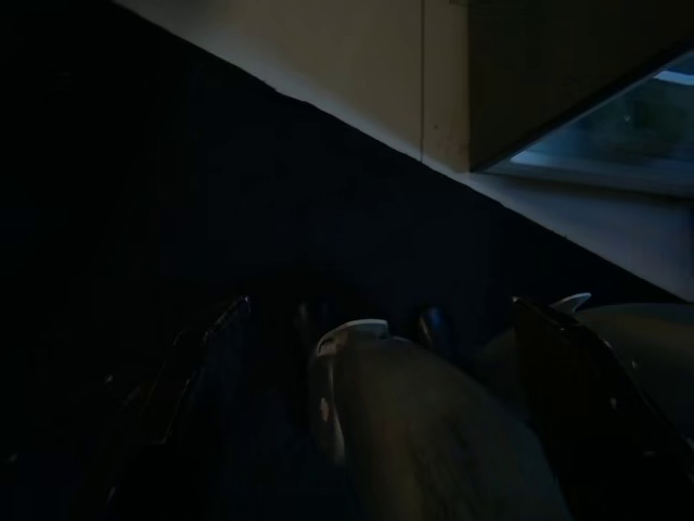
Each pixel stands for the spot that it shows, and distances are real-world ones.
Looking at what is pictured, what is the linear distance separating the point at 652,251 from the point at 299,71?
2.450 feet

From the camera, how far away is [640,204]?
2.845ft

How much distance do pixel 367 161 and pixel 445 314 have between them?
0.27 meters

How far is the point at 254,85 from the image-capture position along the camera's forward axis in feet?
2.12

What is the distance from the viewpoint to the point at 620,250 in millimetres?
836

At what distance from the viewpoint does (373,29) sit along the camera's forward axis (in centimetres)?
72.0

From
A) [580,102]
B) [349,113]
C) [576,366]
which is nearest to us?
[576,366]

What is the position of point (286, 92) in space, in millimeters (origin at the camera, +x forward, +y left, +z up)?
(661, 95, 251)

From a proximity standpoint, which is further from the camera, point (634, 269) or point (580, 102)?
point (634, 269)

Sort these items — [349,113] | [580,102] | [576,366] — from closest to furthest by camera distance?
1. [576,366]
2. [580,102]
3. [349,113]

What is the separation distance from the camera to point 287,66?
666 millimetres

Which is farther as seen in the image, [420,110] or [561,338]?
[420,110]

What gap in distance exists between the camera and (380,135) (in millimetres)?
699

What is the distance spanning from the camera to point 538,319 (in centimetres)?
9.5

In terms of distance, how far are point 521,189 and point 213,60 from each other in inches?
21.38

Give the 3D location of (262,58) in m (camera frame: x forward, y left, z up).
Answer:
(0.655, 0.130, 0.301)

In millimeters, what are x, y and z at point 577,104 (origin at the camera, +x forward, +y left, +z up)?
(492, -255, 175)

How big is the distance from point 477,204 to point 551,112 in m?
0.23

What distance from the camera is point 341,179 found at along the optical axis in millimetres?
668

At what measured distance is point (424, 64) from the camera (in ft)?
2.44

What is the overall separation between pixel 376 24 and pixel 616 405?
2.534ft

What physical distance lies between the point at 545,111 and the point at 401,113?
24.0cm
